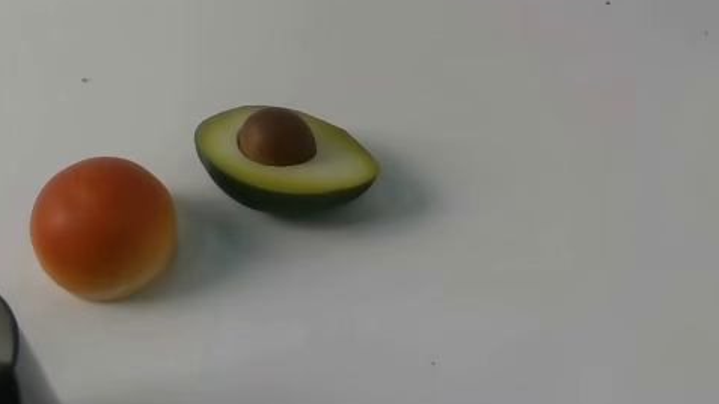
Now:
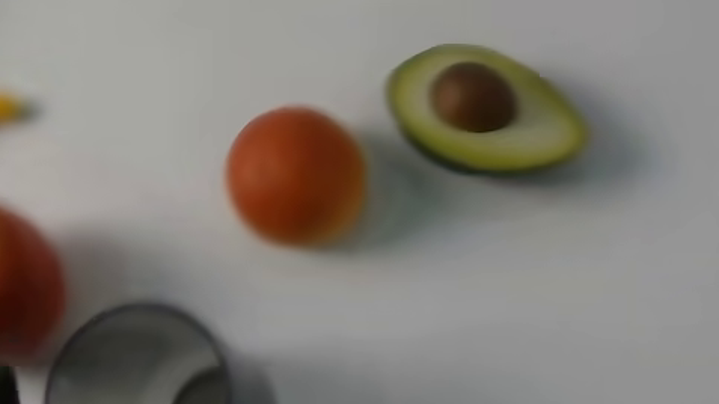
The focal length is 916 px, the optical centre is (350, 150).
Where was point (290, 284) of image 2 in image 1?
[101, 336]
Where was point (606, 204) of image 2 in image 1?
[408, 238]
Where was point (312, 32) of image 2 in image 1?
[127, 122]
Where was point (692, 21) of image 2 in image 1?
[465, 95]
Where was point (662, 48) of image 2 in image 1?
[442, 116]
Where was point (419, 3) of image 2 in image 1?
[228, 95]
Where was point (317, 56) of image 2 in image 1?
[131, 140]
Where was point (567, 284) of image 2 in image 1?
[378, 308]
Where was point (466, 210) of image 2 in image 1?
[278, 254]
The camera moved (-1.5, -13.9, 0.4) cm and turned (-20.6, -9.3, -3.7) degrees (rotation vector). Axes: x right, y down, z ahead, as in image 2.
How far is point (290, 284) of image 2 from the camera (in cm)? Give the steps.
In image 1: (101, 336)
Lens distortion: small
Without the rotation = (101, 336) rotated by (20.6, 9.3, 3.7) degrees = (257, -9)
Shift in y = -9 - 284 = -293 px
Pixels from centre = -9 - 150 = -159 px
Depth = (focal length × move down - pixels from centre × move ahead) / shift = (916 × (-13.9) - (-159) × 0.4) / (-293) = (-12732.4 - (-63.6)) / (-293) = -12668.8 / (-293) = 43.2 cm
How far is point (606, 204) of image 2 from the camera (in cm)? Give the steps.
In image 1: (408, 238)
Lens distortion: small
Without the rotation = (408, 238) rotated by (20.6, 9.3, 3.7) degrees = (571, -91)
Shift in y = -91 - 204 = -295 px
Pixels from centre = -91 - 150 = -241 px
Depth = (focal length × move down - pixels from centre × move ahead) / shift = (916 × (-13.9) - (-241) × 0.4) / (-295) = (-12732.4 - (-96.4)) / (-295) = -12636 / (-295) = 42.8 cm
